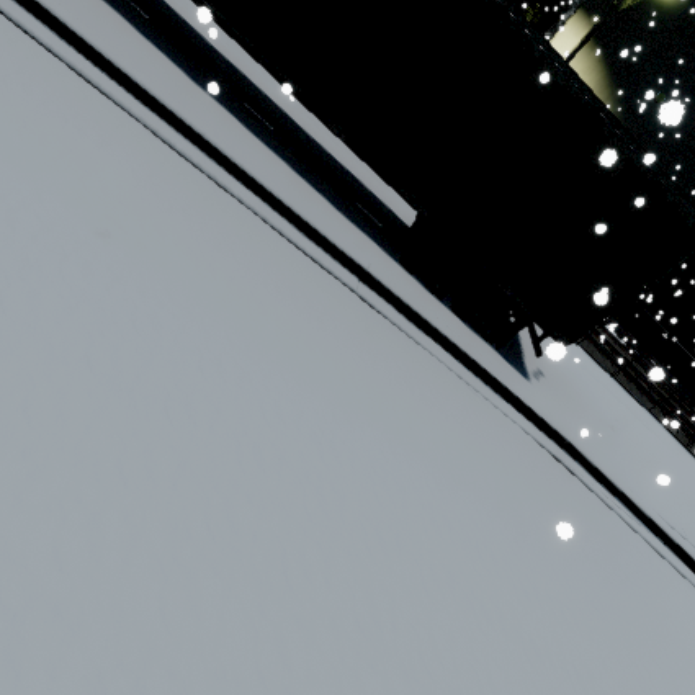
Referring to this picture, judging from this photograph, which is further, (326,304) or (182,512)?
(326,304)

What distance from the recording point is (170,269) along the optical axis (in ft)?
16.8

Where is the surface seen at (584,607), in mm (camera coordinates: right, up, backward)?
(2770, -3043, -5789)

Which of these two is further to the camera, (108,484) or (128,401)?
(128,401)

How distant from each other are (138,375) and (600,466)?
799cm

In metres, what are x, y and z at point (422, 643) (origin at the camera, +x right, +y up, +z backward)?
(0.58, -2.27, -3.81)

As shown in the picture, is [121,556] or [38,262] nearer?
[121,556]

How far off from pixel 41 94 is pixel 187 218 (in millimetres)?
1881

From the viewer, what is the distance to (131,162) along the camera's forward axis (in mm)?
6050

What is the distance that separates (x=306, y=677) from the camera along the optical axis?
3.03 metres

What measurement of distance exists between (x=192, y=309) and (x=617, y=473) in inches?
321

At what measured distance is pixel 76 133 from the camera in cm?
571

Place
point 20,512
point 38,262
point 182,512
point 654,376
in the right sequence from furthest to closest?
point 654,376
point 38,262
point 182,512
point 20,512

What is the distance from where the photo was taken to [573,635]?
521 cm

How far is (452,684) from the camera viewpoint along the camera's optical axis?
3.71 meters

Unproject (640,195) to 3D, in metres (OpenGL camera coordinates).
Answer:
(4.47, 2.28, -8.06)

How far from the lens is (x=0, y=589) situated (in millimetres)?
2408

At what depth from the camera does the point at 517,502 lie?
649cm

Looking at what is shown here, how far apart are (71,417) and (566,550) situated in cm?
597

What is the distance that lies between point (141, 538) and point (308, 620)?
120 cm

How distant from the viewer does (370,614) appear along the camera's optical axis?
370 cm

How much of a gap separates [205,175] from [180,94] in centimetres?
158

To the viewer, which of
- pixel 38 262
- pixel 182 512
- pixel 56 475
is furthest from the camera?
pixel 38 262
